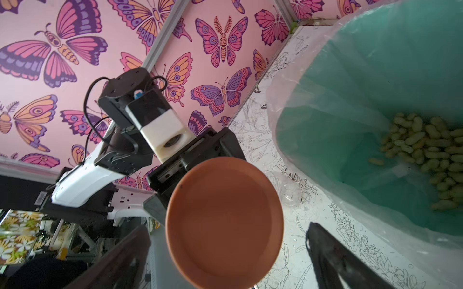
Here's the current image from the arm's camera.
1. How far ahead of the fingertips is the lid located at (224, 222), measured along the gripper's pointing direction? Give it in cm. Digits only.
1.2
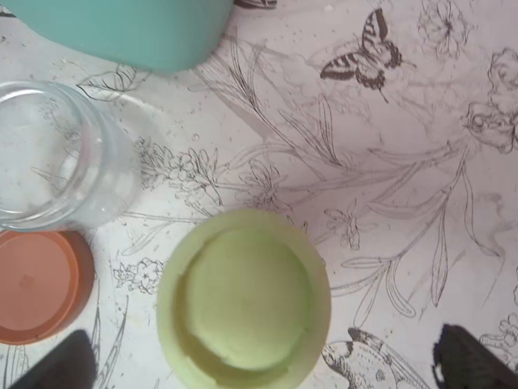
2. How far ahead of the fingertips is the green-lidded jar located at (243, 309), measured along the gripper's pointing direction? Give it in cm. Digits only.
5.2
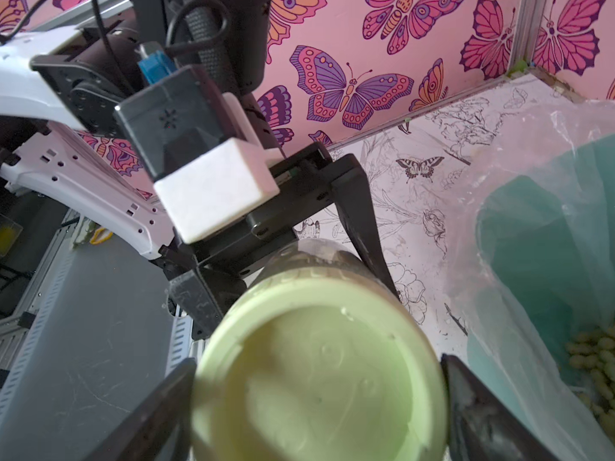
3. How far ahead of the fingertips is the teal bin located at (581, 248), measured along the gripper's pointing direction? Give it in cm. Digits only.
12.7
